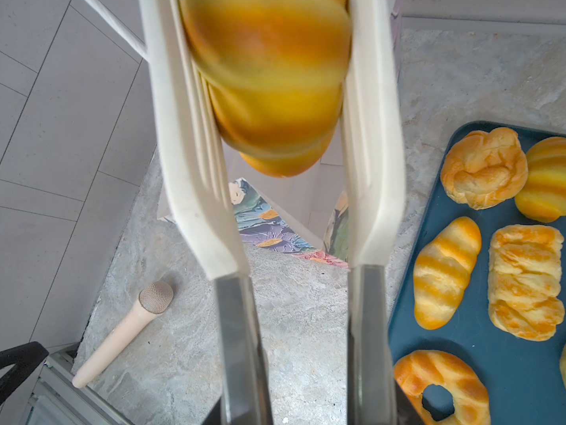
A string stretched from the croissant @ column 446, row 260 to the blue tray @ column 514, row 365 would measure 0.134m.
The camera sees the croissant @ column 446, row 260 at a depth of 0.305m.
